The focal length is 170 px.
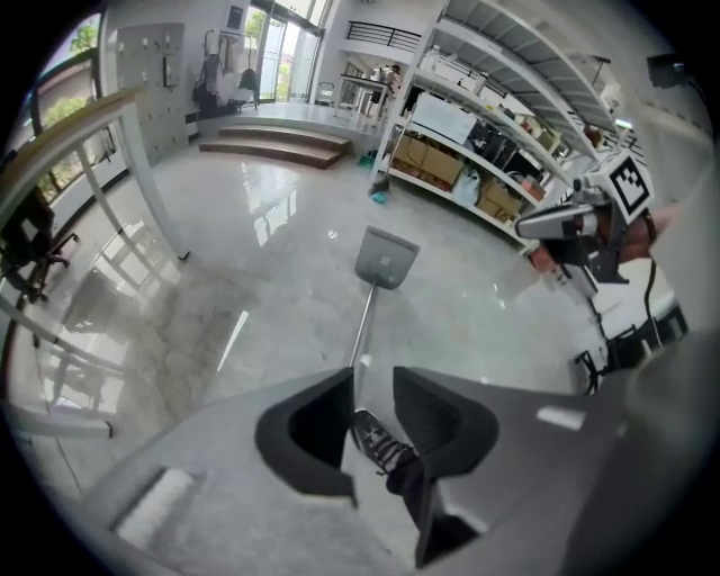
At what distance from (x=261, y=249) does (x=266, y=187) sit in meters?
0.622

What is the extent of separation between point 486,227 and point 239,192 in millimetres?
2341

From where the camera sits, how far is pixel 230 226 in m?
0.728

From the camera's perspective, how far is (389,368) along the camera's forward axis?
0.590 meters

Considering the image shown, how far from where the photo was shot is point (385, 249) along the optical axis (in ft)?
2.243

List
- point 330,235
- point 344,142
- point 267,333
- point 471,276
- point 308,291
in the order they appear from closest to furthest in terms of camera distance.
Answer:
point 267,333
point 308,291
point 330,235
point 471,276
point 344,142

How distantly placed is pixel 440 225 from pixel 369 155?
115.5cm

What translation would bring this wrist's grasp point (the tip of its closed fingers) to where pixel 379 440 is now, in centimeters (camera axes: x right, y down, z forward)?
(2.9, 38.0, 27.0)

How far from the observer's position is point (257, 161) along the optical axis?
117.1cm

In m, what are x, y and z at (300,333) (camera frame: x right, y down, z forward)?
(-0.235, 0.167, 0.572)

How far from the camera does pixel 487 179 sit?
4.007 ft

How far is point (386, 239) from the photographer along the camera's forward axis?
666 millimetres

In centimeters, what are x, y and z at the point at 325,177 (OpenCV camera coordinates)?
(-33.8, -90.8, 123.5)

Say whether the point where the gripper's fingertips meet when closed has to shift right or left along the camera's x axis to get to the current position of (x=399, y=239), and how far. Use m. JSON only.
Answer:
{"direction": "right", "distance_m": 0.127}

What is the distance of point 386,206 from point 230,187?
1156 millimetres

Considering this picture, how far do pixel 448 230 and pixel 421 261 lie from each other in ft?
1.901

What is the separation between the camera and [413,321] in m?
0.727

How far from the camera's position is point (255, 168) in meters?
1.100

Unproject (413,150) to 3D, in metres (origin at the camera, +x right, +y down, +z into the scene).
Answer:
(0.363, -1.066, 1.081)

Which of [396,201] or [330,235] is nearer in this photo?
[330,235]

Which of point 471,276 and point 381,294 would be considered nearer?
point 381,294

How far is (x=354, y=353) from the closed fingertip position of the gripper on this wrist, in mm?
512

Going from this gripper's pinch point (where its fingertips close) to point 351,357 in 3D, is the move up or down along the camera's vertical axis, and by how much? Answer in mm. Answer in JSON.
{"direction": "down", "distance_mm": 197}

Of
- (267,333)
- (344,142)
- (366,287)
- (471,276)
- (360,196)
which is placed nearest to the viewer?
(267,333)

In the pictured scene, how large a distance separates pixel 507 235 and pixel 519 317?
1.447 m

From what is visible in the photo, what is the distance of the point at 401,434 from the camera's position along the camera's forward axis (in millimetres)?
466

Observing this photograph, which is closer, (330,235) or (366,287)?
(366,287)
